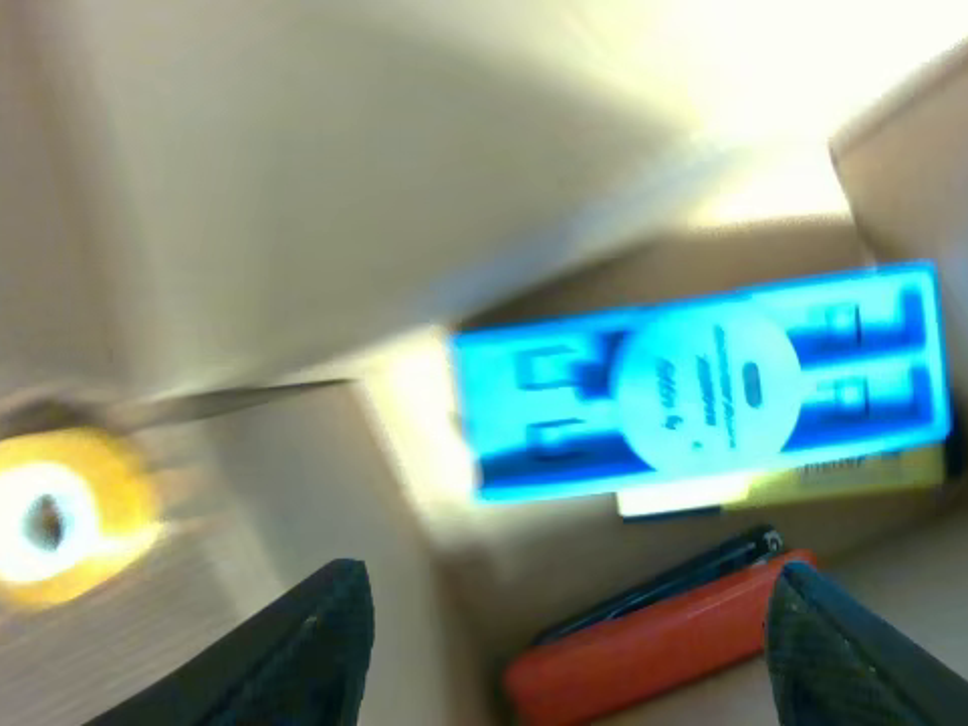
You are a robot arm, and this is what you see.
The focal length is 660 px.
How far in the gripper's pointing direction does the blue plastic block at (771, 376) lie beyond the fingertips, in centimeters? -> 9.5 centimeters
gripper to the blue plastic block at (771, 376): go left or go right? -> Right
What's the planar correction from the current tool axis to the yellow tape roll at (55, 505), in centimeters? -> Left 16.5 centimeters; down 6.2 centimeters
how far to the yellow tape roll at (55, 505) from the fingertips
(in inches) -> 7.9 inches
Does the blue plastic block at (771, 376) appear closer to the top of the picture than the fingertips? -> Yes
